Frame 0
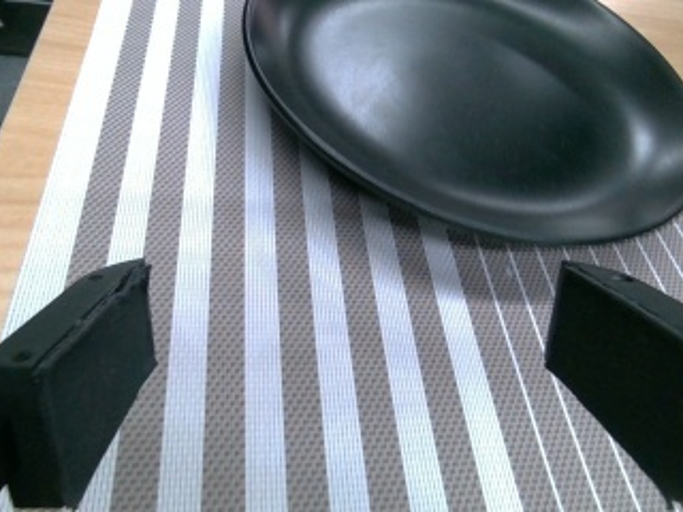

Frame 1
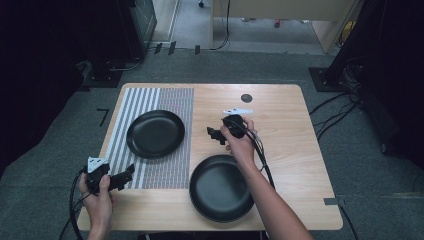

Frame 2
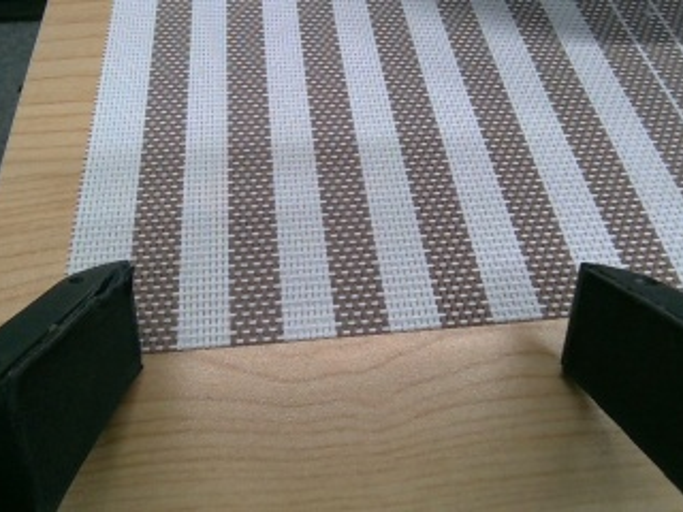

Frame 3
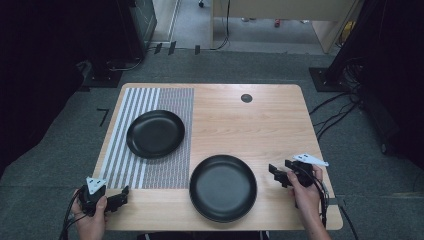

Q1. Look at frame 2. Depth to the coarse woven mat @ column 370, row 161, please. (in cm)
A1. 12.2 cm

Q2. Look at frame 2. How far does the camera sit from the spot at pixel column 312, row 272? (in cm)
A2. 10.6 cm

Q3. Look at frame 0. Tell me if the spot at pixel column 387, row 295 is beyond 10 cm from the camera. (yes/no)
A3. Yes

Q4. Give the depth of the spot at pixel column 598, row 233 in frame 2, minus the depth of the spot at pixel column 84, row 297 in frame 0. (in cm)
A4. 4.2 cm

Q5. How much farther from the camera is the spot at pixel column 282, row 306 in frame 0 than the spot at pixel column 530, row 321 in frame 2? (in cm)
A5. 5.0 cm

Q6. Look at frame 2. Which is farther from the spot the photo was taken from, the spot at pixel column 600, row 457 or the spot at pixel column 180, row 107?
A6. The spot at pixel column 180, row 107

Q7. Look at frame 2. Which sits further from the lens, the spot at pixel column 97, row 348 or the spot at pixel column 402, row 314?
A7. The spot at pixel column 402, row 314

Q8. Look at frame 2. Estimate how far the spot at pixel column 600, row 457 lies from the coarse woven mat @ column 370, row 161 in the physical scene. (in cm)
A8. 8.2 cm

